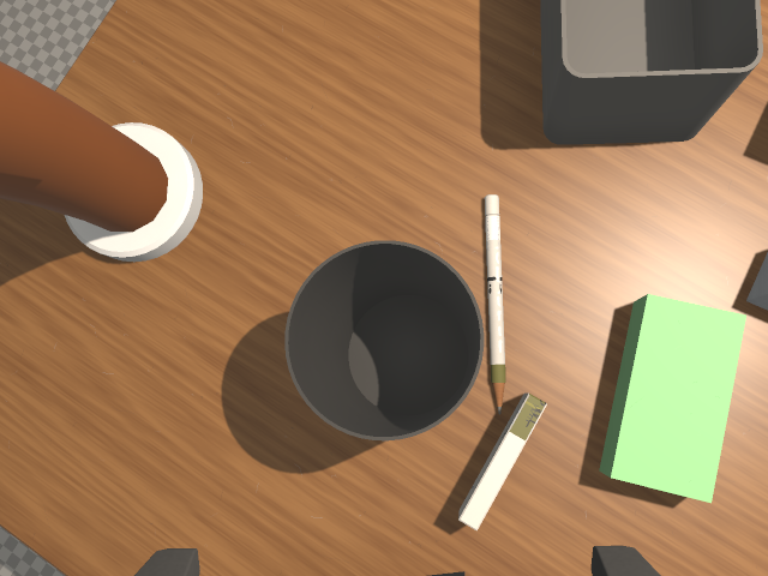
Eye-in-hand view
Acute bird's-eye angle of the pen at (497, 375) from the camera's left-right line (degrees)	89
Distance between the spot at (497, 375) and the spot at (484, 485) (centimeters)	6.9
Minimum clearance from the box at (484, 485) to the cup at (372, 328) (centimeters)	3.1
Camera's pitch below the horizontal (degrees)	80
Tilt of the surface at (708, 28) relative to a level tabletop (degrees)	90
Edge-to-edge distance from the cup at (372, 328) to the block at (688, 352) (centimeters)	8.5
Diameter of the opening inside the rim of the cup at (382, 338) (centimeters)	8.6
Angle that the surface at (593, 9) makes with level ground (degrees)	0
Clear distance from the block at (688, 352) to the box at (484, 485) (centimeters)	4.1
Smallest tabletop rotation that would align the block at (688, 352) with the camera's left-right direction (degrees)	76
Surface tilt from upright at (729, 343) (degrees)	90
